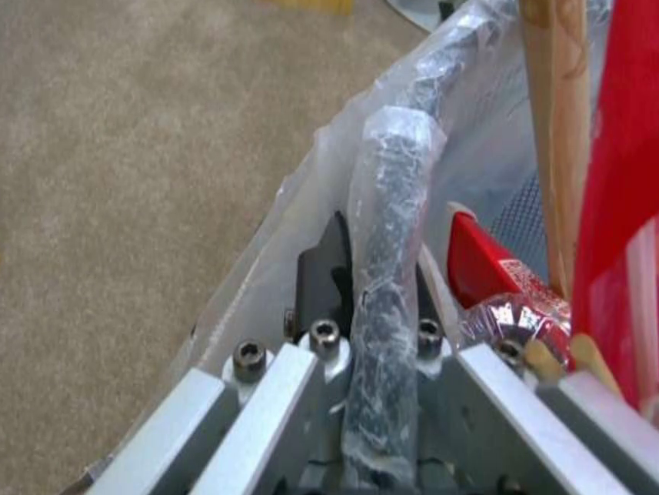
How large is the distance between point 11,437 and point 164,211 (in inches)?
10.39

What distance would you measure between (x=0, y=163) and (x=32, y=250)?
0.15 metres

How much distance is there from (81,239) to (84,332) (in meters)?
0.11

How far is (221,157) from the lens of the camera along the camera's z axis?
608 mm

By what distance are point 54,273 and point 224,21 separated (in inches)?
20.80

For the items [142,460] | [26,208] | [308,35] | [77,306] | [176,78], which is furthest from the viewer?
[308,35]

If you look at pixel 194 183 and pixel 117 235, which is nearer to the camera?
pixel 117 235

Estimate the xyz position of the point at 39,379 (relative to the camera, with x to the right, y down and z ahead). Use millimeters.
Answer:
(-321, 110, 405)

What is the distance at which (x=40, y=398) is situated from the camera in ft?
1.30

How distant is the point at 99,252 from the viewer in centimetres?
49.3

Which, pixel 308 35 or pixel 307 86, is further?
pixel 308 35

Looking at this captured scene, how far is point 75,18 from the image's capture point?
73.8cm

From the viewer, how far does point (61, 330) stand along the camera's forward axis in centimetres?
43.5

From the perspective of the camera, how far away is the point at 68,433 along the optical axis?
38.5 centimetres

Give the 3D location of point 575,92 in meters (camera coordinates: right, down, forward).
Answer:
(0.064, -0.030, 0.100)

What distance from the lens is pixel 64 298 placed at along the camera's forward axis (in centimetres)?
45.5

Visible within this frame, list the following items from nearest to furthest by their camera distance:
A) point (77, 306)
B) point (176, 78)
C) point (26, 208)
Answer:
point (77, 306) → point (26, 208) → point (176, 78)

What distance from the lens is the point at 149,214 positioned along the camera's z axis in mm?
533

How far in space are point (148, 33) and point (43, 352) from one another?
0.53 metres

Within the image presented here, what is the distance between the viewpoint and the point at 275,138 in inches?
25.45

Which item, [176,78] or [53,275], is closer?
[53,275]

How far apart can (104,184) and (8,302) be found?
0.557ft

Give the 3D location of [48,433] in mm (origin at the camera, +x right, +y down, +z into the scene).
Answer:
(-294, 145, 382)
